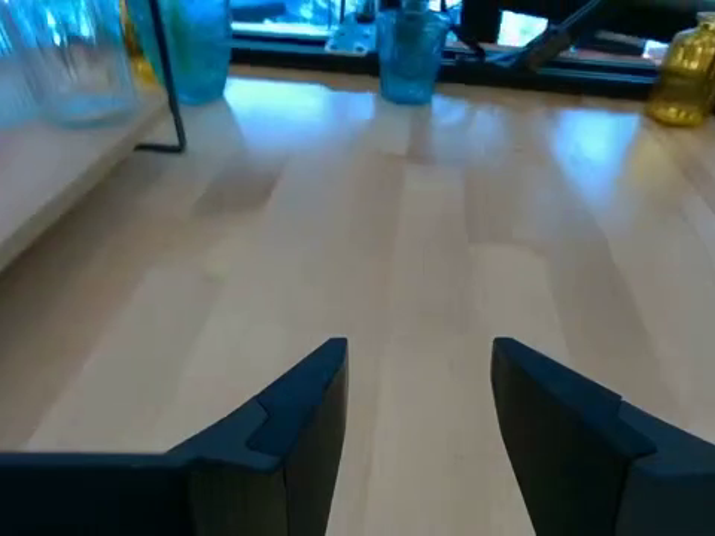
Query: 63 centimetres — is the surface at (115,148) closer than that to the camera?
Result: yes
Query: From the camera, how far is the surface at (599,100)? (in cm) Spell it out.
Result: fifty-two centimetres
Query: Report the point-to-point distance between the surface at (115,148) and the surface at (659,177). (in cm) Spell it out.
Result: forty-one centimetres
Query: The surface at (105,332): less than 19 centimetres from camera?
Result: no
Query: Give me the depth of the surface at (507,243). (in cm) Spell it out.
Result: thirty-one centimetres
Query: depth of the surface at (535,425)
(in cm) Spell it out.
Result: eight centimetres
Query: What's the spatial distance between the surface at (507,243) and the surface at (335,148)? (in cm) Spell it out.
Result: seventeen centimetres
